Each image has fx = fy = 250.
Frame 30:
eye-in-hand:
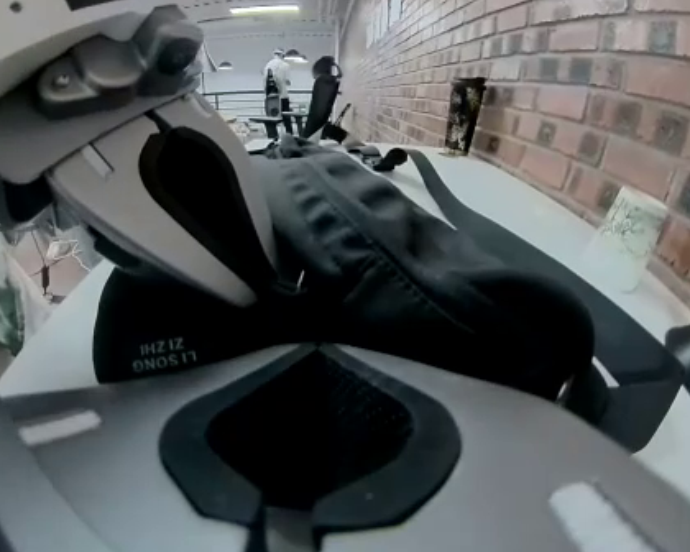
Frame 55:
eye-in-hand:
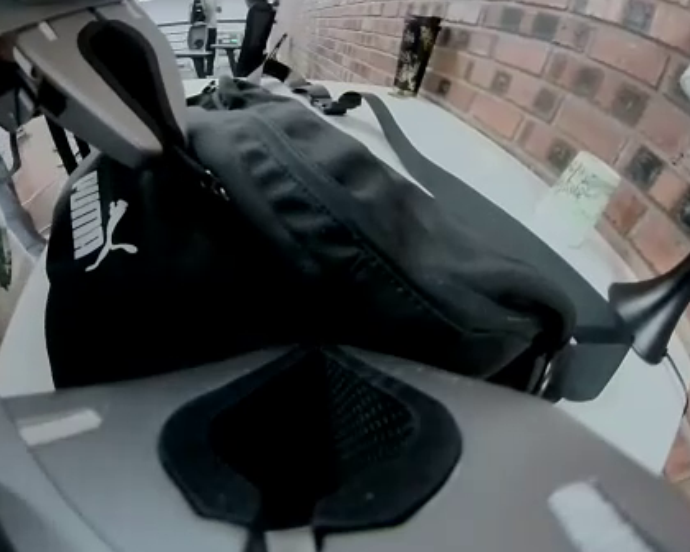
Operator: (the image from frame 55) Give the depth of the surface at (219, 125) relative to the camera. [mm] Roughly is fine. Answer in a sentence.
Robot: The estimated depth of the surface at (219, 125) from the camera is 128 millimeters.
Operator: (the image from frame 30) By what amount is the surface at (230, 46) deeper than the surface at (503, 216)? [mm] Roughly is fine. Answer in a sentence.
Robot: Measured from the camera, the surface at (230, 46) sits behind the surface at (503, 216) by 2591 millimeters.
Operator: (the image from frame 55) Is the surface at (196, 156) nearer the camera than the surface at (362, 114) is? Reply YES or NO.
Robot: YES.
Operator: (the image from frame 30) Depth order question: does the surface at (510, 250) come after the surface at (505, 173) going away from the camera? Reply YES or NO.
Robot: NO.
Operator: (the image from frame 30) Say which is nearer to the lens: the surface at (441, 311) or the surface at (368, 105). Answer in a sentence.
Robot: Out of the surface at (441, 311) and the surface at (368, 105), closest to the camera is the surface at (441, 311).
